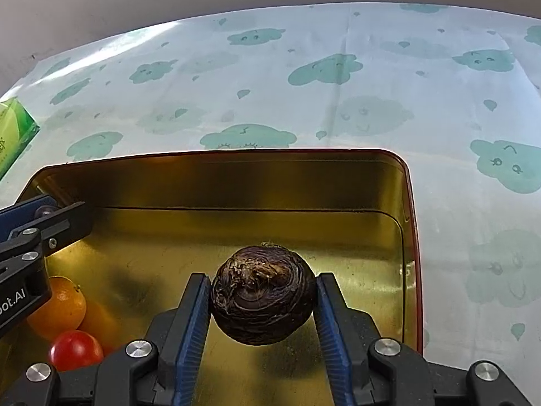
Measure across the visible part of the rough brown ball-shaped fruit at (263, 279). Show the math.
Physical size ≈ 3.5 cm
Edges: (263, 243), (263, 345)
Size in pixels = 345 - 243 = 102 px
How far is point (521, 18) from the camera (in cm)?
28.0
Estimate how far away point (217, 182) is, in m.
0.19
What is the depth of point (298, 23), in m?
0.36
